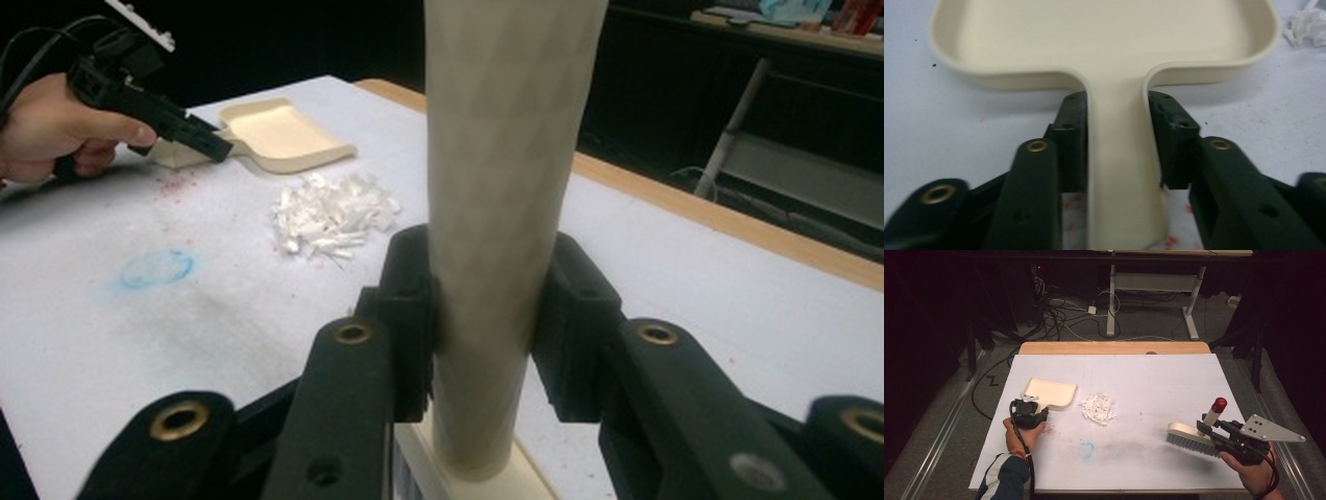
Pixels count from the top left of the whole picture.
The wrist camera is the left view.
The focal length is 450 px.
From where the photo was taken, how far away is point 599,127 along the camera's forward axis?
197.5 cm

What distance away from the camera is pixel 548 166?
69mm

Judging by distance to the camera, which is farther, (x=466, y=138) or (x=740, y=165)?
(x=740, y=165)

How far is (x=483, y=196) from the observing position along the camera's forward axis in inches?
2.74

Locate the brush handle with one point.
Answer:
(501, 209)

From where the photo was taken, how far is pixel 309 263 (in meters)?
0.359

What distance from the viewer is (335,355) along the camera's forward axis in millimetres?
66

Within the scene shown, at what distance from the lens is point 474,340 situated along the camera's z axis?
0.288 ft

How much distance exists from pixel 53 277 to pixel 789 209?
7.058 ft

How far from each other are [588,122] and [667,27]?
97.5cm

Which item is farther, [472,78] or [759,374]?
[759,374]

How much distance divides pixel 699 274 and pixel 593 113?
1765 millimetres

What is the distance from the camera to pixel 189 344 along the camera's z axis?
28.6cm

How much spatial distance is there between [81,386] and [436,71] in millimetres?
300

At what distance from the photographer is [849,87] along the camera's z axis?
48.74 inches

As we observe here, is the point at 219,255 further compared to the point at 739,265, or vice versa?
the point at 739,265

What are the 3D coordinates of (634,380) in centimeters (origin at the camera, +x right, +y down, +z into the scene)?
(2.7, 1.9, 6.4)

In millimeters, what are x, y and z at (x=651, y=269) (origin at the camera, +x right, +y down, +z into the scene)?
(177, 17, 380)
